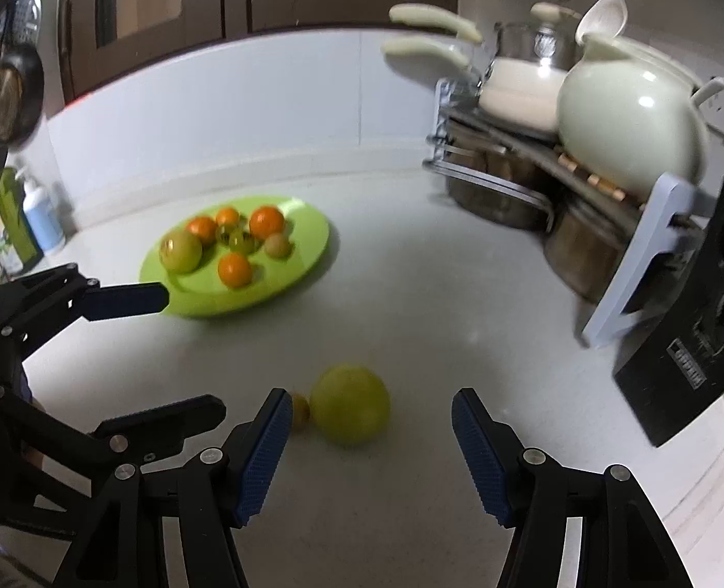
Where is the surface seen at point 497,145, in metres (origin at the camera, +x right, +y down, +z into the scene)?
(0.155, -0.174, 0.315)

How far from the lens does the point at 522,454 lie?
70mm

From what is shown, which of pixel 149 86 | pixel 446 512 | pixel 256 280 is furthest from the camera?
pixel 149 86

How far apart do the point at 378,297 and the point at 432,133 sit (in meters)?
0.36

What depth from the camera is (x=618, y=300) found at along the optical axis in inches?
7.04

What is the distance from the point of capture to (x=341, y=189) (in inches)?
17.94

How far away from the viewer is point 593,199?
19.6 centimetres

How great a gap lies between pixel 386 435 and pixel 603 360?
0.21 metres

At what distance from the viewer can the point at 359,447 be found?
18.3 centimetres

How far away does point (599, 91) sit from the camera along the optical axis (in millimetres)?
153

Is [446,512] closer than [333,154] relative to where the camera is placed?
Yes

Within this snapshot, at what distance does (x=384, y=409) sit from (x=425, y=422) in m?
0.04

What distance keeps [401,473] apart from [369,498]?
0.082 ft

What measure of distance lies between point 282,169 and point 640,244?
1.593 feet

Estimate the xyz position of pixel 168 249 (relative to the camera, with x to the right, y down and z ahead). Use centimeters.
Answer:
(-19.5, -4.7, 27.7)

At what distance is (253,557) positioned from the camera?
0.13 meters

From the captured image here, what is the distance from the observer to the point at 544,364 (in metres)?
0.22

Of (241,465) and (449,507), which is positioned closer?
(241,465)

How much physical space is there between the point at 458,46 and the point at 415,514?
1.932ft

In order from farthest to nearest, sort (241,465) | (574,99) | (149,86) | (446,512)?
(149,86) > (574,99) > (446,512) > (241,465)

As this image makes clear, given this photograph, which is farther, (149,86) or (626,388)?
(149,86)

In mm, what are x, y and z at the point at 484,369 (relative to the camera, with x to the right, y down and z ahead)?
(93, 57, 224)

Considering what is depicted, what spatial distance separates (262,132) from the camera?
444 mm
